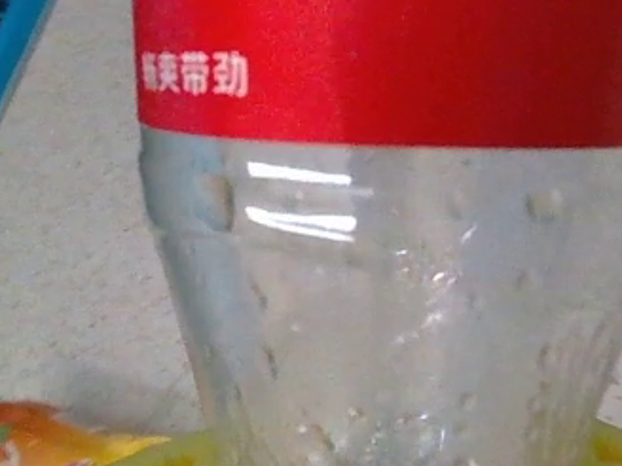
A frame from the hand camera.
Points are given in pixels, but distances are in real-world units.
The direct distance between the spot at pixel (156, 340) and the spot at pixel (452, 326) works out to 0.412 meters.
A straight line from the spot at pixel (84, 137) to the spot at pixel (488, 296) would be 0.550 meters long.
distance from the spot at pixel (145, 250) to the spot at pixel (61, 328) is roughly 0.079 meters
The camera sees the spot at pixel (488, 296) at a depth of 0.049 meters.
